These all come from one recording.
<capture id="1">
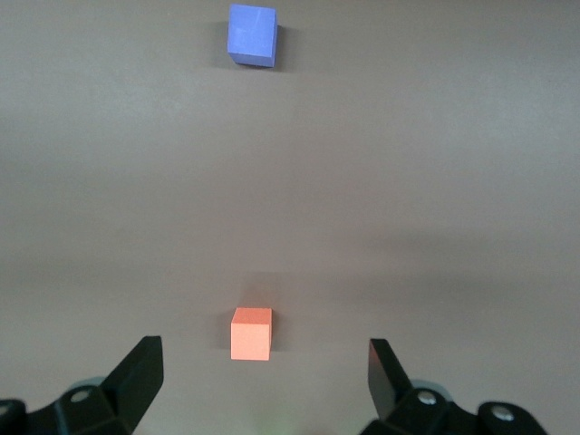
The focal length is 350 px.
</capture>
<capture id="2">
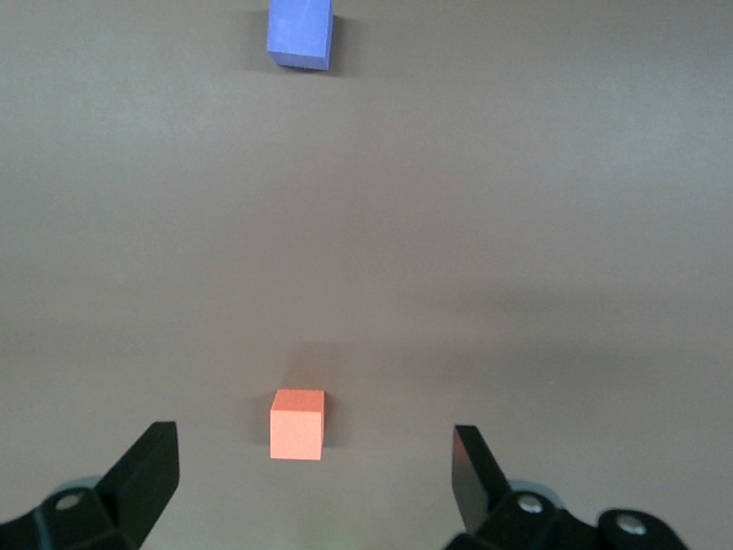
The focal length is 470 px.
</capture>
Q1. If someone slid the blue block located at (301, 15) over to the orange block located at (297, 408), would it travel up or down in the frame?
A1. Down

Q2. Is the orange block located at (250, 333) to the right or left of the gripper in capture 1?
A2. Left

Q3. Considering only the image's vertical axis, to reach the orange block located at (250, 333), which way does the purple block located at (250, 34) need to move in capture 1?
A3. Down

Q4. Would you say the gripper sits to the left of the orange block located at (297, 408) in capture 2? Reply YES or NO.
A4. NO

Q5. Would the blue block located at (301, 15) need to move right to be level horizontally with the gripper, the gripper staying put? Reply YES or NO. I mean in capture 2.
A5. YES

